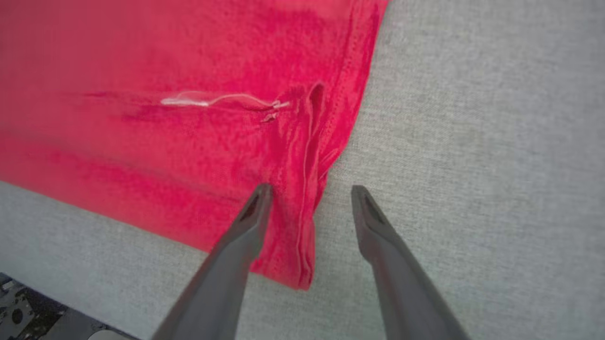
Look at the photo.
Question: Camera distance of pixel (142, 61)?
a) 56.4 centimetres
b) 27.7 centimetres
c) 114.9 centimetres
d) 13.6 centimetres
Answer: d) 13.6 centimetres

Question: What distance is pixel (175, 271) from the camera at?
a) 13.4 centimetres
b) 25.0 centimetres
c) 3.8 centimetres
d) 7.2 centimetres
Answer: a) 13.4 centimetres

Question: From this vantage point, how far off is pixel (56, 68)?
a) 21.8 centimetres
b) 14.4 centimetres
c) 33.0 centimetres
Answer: b) 14.4 centimetres

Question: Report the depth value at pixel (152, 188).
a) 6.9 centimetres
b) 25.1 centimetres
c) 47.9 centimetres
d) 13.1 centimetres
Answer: d) 13.1 centimetres

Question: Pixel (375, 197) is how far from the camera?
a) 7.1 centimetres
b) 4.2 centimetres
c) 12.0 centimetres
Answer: c) 12.0 centimetres

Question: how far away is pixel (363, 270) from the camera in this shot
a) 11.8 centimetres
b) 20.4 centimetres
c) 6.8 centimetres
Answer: a) 11.8 centimetres

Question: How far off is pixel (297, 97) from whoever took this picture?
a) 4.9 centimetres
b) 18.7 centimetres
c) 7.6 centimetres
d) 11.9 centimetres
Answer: d) 11.9 centimetres

